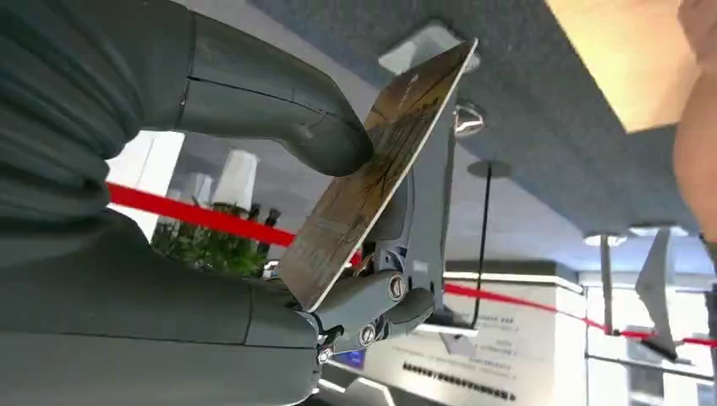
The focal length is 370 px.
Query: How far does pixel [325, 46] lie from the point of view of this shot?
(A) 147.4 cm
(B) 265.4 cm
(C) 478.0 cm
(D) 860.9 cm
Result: (A) 147.4 cm
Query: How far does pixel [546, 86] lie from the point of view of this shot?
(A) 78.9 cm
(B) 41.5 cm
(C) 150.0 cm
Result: (C) 150.0 cm
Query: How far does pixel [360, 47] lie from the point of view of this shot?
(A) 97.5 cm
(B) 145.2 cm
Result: (B) 145.2 cm
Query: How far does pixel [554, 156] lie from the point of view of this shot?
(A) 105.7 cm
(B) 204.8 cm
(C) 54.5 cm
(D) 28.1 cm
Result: (B) 204.8 cm
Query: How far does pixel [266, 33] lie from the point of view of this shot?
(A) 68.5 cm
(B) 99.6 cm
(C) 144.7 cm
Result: (C) 144.7 cm
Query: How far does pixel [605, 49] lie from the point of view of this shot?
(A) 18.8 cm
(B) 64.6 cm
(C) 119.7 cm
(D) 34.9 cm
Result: (D) 34.9 cm
